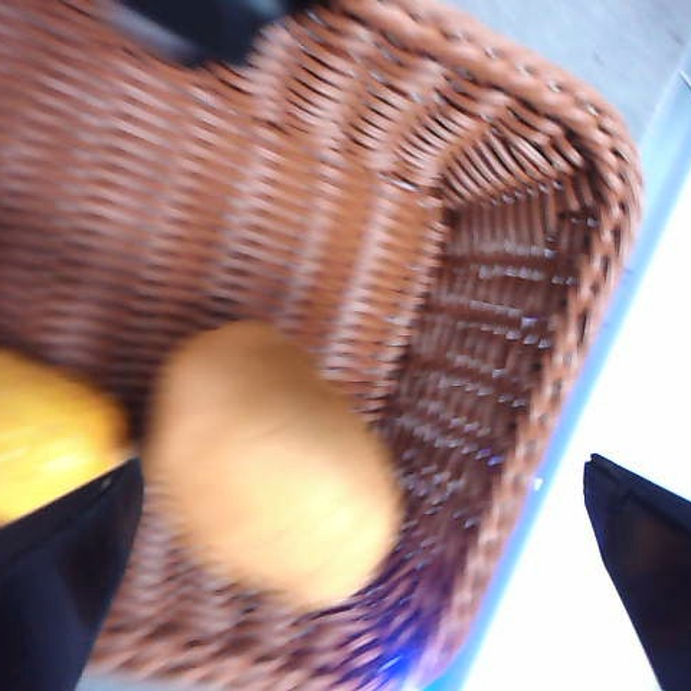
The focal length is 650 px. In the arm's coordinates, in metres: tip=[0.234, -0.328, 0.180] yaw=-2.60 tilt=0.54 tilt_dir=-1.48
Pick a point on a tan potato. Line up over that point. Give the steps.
Tan potato: pixel (269, 461)
Spot straight below the gripper: (304, 461)
Offset right in the image ≈ -0.011 m
Offset up in the image ≈ -0.001 m
Image right, in the arm's axes = (cos(yaw), sin(yaw)) = (cos(-2.60), sin(-2.60)) = (-0.857, -0.516)
Image up, in the arm's axes = (-sin(yaw), cos(yaw)) = (0.516, -0.857)
Move = offset right × image right + offset up × image up = -0.011 × (-0.857, -0.516) + (-0.001) × (0.516, -0.857) = (0.009, 0.007) m
Goal = tip + move = (0.234, -0.328) + (0.009, 0.007) = (0.243, -0.321) m
Length of the move = √(0.009² + 0.007²) = 0.011 m
Lined up to begin with (within 0.02 m)? 0.011 < 0.02, so yes
